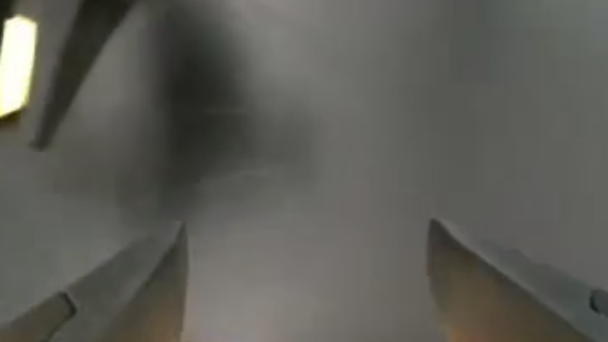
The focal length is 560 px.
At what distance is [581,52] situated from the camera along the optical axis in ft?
0.874

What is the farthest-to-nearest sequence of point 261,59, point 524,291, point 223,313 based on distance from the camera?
point 261,59, point 223,313, point 524,291

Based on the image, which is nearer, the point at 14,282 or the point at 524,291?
the point at 524,291

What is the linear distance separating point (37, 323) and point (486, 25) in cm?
26.0

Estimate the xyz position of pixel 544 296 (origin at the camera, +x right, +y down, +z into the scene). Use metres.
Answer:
(0.031, 0.016, 0.076)

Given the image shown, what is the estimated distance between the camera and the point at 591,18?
0.899ft

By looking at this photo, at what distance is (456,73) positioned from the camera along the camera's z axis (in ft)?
0.873

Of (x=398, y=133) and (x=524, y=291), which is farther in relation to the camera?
(x=398, y=133)

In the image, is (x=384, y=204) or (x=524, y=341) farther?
(x=384, y=204)

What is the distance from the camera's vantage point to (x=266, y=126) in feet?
0.856

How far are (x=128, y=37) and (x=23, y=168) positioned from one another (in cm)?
8.7

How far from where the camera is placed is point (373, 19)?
28.3cm

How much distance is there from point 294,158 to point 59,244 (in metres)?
0.112

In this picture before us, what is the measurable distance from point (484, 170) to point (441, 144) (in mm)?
21

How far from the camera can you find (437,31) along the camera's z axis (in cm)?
27.7

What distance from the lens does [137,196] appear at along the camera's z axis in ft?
0.821

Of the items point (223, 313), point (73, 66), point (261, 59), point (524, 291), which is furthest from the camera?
point (261, 59)

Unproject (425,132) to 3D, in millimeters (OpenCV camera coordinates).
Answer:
(54, -18, 255)

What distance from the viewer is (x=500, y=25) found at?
0.276 meters

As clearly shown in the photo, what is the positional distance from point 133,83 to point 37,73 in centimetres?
10.4

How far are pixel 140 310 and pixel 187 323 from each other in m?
0.158

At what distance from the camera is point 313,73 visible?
0.892ft

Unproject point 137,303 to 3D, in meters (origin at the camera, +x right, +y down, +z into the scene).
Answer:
(-0.022, 0.017, 0.072)
